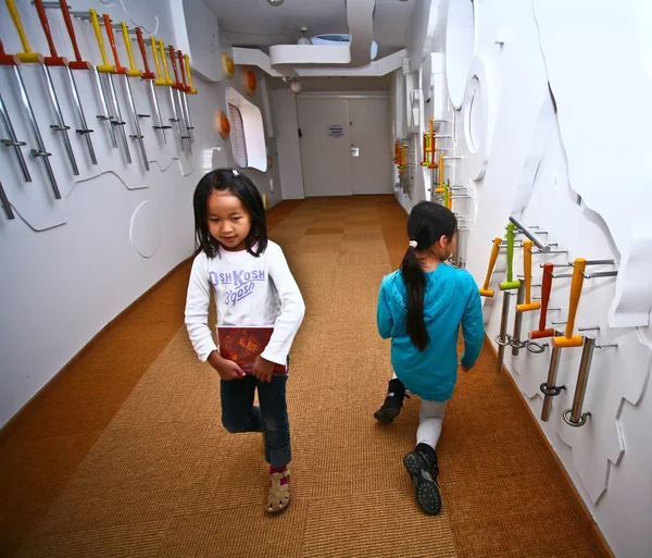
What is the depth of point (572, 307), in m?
0.85
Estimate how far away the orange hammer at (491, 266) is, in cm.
134.2
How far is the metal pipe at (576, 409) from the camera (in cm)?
89.1
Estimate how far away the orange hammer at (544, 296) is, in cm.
92.5
